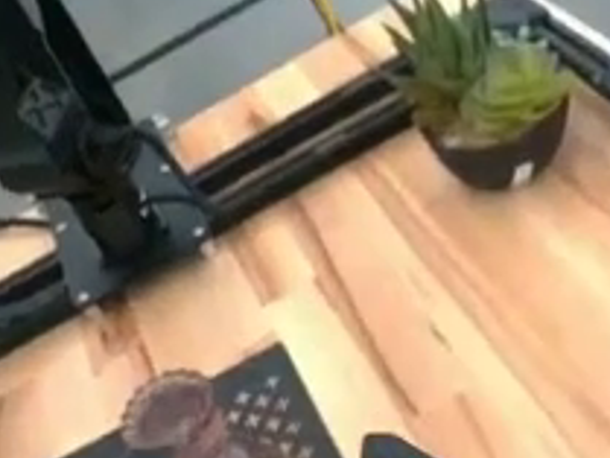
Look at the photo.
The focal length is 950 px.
Query: Could you estimate how far pixel (576, 299) is from the camera?
Result: That's 613 millimetres.
Query: Q: distance between pixel (596, 444) and pixel (550, 360)?
Result: 66 millimetres or so.
Query: From where the camera is, is pixel (65, 255) the more distant one compared to pixel (132, 74)? (yes/no)
Result: No
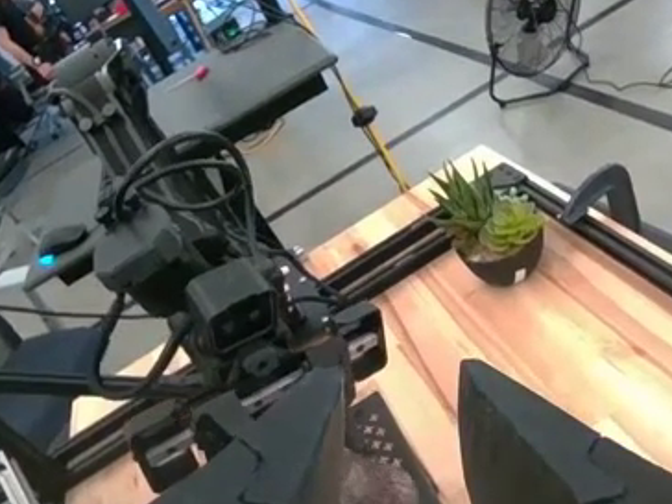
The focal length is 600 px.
Query: Could you estimate how far pixel (309, 246) is from the camera?
Result: That's 2649 millimetres.
Query: Q: distance between pixel (506, 41) and pixel (292, 215)?
Result: 1274 millimetres or so.
Query: From where the camera is, is pixel (381, 17) the more distant one compared to pixel (292, 215)? (yes/no)
Result: Yes
